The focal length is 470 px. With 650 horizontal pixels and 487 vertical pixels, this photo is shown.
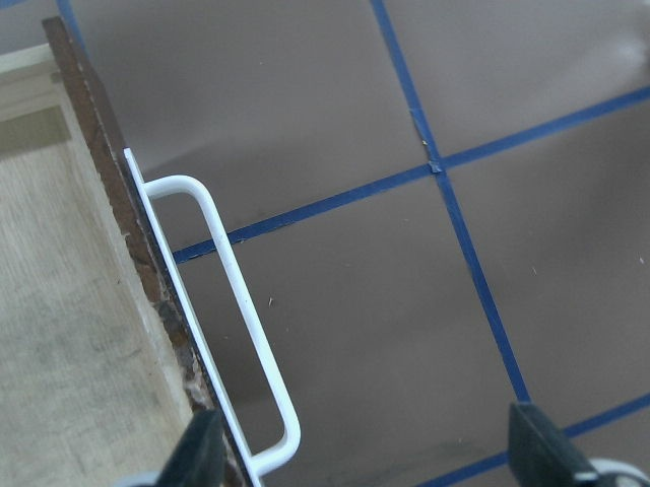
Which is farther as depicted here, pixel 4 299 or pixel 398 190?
pixel 398 190

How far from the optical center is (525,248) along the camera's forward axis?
0.380m

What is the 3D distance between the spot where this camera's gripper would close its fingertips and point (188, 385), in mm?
93

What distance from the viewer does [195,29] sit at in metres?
0.376

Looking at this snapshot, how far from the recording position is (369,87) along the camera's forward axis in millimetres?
379

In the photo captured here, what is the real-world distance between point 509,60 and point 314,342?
0.909ft

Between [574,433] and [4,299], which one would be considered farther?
[574,433]

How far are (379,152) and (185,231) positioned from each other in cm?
16.7

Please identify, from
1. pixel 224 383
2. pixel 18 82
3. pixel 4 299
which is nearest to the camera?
pixel 18 82

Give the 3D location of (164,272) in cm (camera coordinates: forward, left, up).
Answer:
(22.1, 7.6, -1.3)

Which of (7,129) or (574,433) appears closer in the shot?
(7,129)

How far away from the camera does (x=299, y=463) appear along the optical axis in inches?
14.63

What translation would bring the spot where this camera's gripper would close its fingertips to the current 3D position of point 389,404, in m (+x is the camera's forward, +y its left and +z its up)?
(0.214, -0.038, -0.068)

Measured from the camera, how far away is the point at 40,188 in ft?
0.878

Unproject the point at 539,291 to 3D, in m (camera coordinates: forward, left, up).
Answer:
(0.379, -0.172, -0.037)

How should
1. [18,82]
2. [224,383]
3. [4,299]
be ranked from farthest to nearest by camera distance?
[224,383] → [4,299] → [18,82]

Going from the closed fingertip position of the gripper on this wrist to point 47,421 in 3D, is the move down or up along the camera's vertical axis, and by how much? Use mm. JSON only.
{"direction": "down", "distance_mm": 40}

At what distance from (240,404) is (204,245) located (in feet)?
0.422

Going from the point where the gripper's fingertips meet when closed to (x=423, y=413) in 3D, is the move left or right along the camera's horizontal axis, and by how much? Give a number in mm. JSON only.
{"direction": "right", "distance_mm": 64}

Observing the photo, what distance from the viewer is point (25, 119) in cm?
26.9

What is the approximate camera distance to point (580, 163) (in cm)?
38.2

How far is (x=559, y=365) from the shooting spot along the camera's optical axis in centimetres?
37.9

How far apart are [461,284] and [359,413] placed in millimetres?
131

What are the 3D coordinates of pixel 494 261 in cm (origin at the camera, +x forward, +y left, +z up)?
(37.9, -13.5, -1.3)

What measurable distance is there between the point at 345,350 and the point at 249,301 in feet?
0.466

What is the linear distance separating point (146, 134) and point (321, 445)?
28.3cm

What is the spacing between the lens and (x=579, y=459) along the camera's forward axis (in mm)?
112
